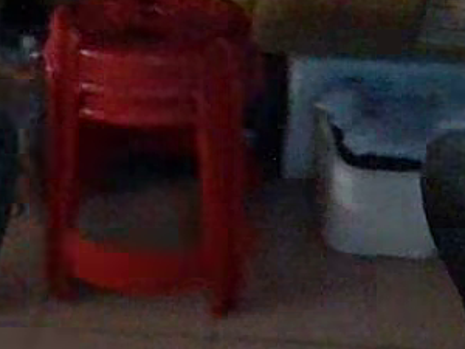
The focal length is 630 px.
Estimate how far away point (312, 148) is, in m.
1.259
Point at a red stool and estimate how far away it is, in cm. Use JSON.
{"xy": [152, 58], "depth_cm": 83.8}
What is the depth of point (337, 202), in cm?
107.2
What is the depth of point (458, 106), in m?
1.070
